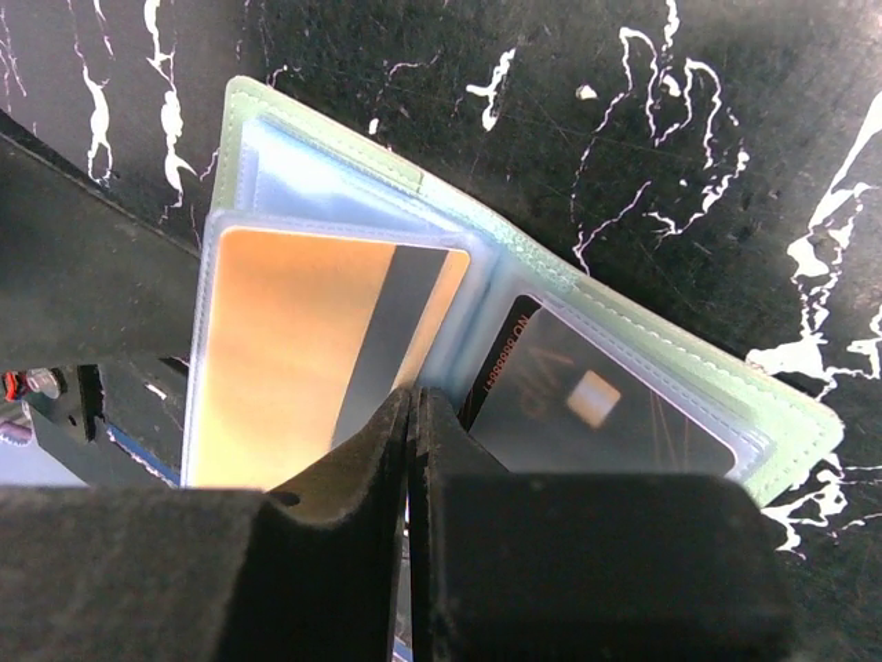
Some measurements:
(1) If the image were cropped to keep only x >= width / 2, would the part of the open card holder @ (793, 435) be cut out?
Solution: no
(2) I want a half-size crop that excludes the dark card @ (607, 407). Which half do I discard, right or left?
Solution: right
